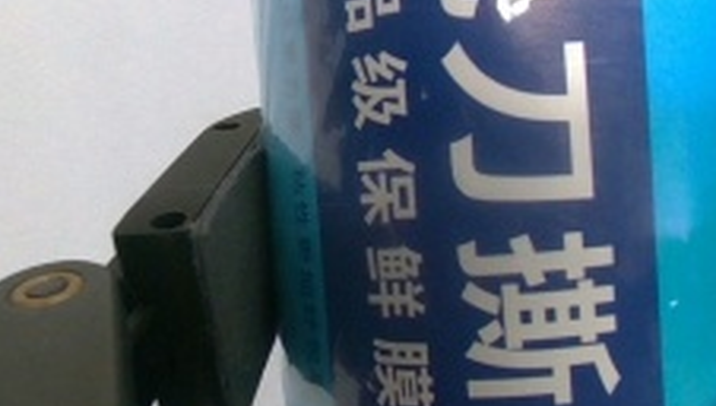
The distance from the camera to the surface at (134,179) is 20 cm.
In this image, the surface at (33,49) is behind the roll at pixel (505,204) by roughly 12 cm.
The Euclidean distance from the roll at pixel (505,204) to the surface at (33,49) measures 16 cm.
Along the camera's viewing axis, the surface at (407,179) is 7 cm out.
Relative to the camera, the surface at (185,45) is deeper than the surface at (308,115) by 13 cm.
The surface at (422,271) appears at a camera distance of 7 cm.
